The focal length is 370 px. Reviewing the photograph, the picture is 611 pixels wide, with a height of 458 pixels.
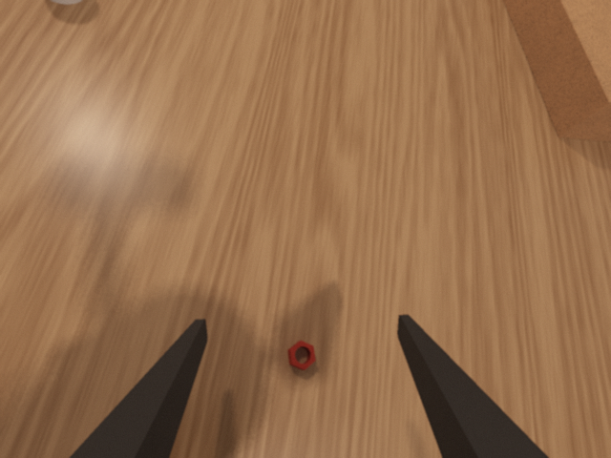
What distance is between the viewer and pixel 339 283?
0.22 m

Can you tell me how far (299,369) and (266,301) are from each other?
0.04m

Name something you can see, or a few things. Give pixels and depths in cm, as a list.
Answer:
- box (569, 61): 31.5 cm
- nut (309, 355): 19.7 cm

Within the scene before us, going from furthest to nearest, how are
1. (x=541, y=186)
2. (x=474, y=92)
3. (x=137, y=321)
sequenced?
(x=474, y=92) > (x=541, y=186) > (x=137, y=321)

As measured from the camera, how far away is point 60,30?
0.773 feet

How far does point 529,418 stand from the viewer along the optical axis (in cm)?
22.1

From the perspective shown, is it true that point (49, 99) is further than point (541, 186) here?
No

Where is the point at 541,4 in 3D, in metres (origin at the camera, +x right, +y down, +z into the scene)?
(0.216, -0.206, 0.341)

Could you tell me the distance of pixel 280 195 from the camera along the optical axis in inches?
9.17

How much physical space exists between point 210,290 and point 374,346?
98 millimetres

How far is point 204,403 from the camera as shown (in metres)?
0.18

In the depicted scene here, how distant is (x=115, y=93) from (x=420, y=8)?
27.7 centimetres

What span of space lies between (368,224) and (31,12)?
0.25 m

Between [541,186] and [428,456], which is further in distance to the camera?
[541,186]

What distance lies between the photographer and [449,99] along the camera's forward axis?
307 mm

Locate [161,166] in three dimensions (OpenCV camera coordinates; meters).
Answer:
(-0.085, -0.037, 0.219)

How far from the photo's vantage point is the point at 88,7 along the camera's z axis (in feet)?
0.81

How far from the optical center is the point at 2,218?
187 millimetres
